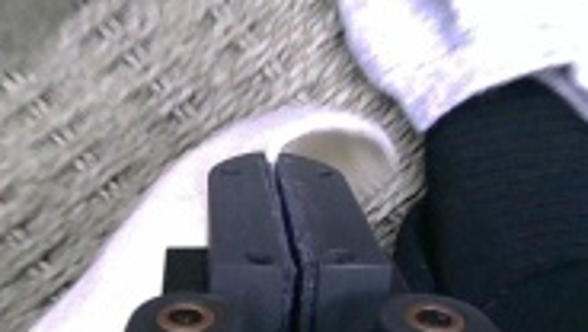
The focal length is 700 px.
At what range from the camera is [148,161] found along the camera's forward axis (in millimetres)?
182

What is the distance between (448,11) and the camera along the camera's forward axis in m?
0.17

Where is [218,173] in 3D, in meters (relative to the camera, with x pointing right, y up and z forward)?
(-0.013, -0.001, 0.118)

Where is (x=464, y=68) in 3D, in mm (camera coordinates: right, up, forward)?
(40, 23, 171)

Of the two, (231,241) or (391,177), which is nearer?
(231,241)

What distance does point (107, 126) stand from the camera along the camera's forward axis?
0.18 metres

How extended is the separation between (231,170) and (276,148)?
0.03 m

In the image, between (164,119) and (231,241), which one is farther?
(164,119)

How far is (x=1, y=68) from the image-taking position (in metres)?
0.18

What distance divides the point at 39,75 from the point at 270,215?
110 millimetres

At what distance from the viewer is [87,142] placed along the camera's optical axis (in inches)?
7.14

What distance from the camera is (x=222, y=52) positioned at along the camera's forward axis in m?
0.19

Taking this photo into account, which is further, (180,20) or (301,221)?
(180,20)

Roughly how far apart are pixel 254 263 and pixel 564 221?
4.40 inches

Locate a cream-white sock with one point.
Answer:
(107,311)

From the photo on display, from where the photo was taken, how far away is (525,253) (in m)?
0.17

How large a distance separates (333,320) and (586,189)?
0.366 feet

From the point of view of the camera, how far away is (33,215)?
177mm
